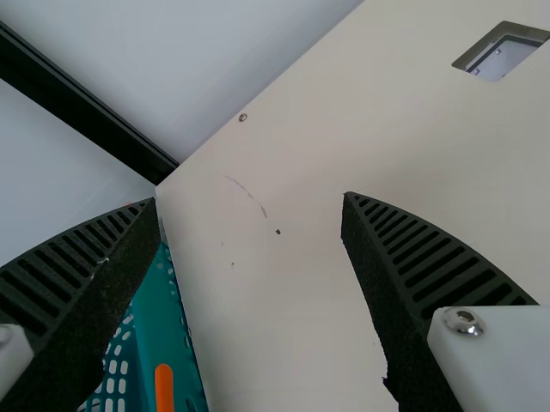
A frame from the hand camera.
**Tell me the distance from the viewpoint to the spot at x=120, y=102.
A. 45.0 centimetres B. 93.2 centimetres**
A

**Distance between the spot at x=229, y=218 and the spot at x=376, y=41 please
A. 49.6 centimetres B. 167.0 centimetres C. 27.0 centimetres D. 91.0 centimetres**
C

**Depth check: which is nearer the camera, the spot at x=236, y=184 or the spot at x=85, y=178?
A. the spot at x=85, y=178 B. the spot at x=236, y=184**
B

**Tell me the distance from the viewpoint to the spot at x=418, y=208.
A. 13.5 centimetres B. 27.0 centimetres C. 107.9 centimetres D. 54.0 centimetres**
B

